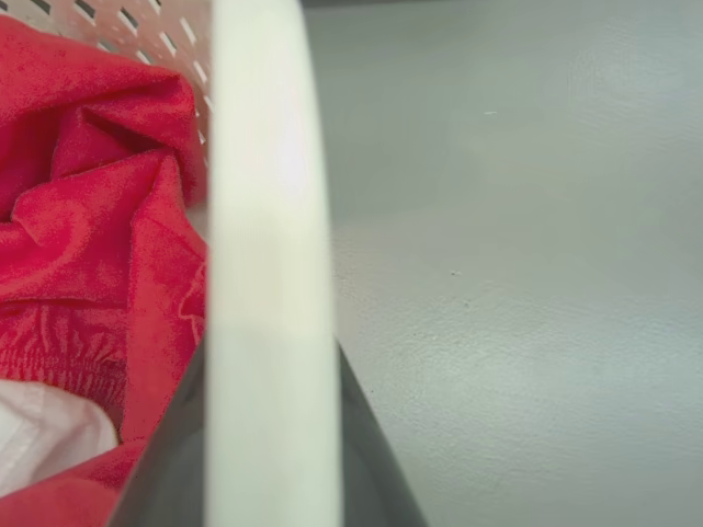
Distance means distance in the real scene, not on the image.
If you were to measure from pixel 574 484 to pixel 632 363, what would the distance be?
0.154 ft

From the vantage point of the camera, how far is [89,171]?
14.1 cm

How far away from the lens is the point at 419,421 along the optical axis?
195 millimetres

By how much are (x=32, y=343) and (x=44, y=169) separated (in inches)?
1.95

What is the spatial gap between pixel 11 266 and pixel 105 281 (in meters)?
0.024

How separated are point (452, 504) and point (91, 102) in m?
0.173

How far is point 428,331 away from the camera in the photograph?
204mm

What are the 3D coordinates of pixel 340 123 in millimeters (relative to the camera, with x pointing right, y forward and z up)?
(-5, 228, 57)

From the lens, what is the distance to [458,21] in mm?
234

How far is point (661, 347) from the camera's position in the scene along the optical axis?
0.197m

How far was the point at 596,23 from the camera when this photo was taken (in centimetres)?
22.9

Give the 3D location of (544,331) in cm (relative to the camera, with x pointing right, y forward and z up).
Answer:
(6.9, 20.2, -2.5)

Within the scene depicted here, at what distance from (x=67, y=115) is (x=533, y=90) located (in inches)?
6.73

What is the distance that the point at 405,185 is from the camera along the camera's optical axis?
220 millimetres

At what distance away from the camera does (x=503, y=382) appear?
0.649 feet

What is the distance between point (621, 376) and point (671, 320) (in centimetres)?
2.6

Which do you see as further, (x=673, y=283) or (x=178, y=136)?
(x=673, y=283)

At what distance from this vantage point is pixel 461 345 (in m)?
0.202

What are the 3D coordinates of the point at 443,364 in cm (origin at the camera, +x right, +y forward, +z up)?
(3.3, 20.0, -3.7)

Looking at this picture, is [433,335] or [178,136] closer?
[178,136]

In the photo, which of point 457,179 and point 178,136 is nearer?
point 178,136
